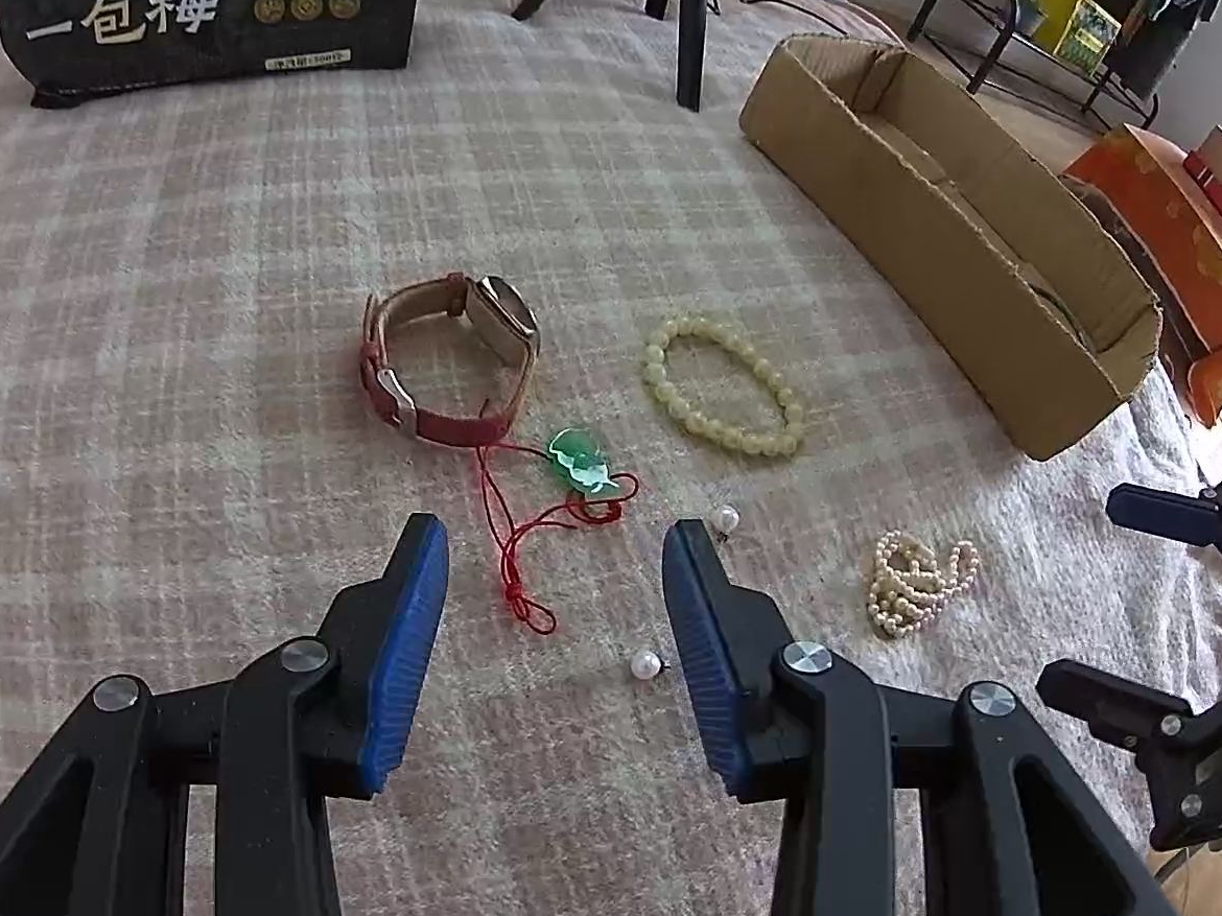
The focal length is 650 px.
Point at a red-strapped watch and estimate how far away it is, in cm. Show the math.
Location: (493, 308)
Endpoints: (362, 346), (531, 369)
Span in pixels = sqrt((531 - 362)^2 + (369 - 346)^2) = 171 px
True span: about 5.6 cm
Depth = focal length * true span / span in pixels = 650 * 5.6 / 171 = 21.3 cm
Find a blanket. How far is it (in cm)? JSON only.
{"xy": [52, 425], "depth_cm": 16.9}
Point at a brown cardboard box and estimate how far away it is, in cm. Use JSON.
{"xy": [1032, 298], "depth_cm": 22.0}
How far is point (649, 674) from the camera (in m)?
0.17
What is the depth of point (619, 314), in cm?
24.6
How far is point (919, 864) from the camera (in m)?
0.14
